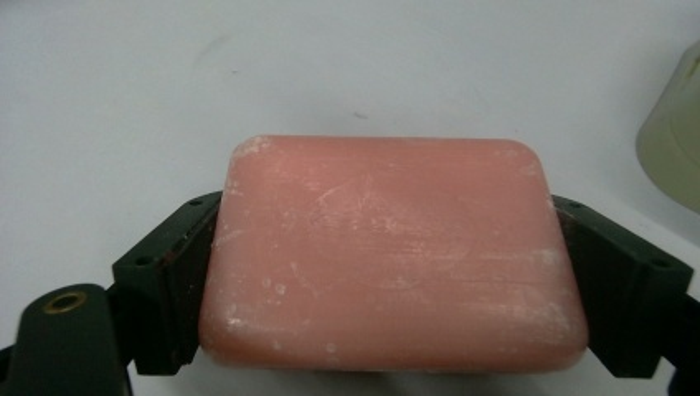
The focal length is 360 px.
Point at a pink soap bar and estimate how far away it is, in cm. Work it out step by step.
Location: (390, 266)
Opposite edges: (213, 250), (566, 257)
Size in the image = sqrt((566 - 213)^2 + (257 - 250)^2) = 353 px
Physical size ≈ 7.1 cm
Depth = focal length * physical size / size in the image = 360 * 7.1 / 353 = 7.2 cm
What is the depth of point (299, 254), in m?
0.069
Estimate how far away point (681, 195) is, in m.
0.110
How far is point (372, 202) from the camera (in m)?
0.075
